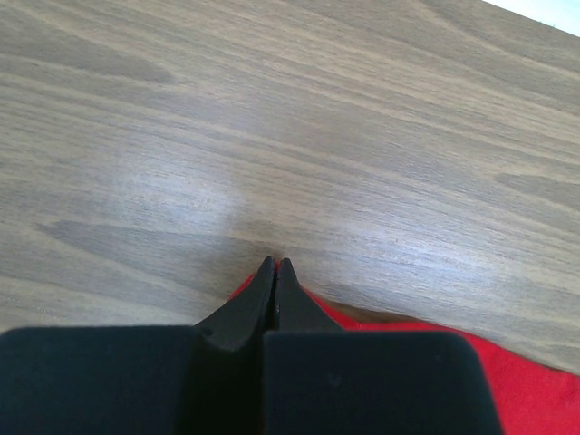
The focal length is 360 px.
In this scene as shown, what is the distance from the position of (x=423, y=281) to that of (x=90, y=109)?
160mm

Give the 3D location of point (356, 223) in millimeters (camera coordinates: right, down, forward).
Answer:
(28, 1, 156)

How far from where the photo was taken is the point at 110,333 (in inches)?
1.34

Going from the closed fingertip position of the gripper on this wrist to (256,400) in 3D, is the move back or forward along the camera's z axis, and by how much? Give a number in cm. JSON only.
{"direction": "back", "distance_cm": 9.1}

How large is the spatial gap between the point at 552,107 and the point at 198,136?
15.8 cm

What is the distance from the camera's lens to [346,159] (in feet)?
0.50

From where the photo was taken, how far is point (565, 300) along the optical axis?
0.17 meters

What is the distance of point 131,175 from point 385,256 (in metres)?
0.11

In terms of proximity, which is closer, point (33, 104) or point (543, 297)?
point (33, 104)

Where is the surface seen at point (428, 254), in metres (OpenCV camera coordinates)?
(0.061, 0.015, 0.159)

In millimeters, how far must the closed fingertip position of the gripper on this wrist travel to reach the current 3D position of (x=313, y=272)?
17

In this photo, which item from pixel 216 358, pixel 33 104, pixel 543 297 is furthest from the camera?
pixel 543 297

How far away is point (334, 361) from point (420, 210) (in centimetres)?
13.8

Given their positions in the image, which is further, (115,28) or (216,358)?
(115,28)

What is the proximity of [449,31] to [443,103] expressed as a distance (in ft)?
0.10

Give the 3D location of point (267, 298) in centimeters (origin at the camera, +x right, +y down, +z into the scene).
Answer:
(-0.7, 2.2, 10.1)

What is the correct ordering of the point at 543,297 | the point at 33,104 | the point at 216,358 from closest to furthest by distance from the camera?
the point at 216,358 → the point at 33,104 → the point at 543,297

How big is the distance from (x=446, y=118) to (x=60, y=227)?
0.17 metres

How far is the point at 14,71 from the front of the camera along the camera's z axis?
0.14m

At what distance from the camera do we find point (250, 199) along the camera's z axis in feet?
0.49

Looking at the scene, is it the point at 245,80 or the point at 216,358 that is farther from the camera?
the point at 245,80

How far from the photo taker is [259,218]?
0.15 meters

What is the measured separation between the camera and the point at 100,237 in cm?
14.7

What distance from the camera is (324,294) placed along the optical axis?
15.7 centimetres

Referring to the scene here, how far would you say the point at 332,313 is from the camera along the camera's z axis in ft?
0.52

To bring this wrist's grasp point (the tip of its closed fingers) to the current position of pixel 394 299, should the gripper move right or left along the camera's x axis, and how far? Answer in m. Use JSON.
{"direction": "right", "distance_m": 0.053}

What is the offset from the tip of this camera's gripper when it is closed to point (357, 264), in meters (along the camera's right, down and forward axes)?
(0.035, 0.000, 0.008)
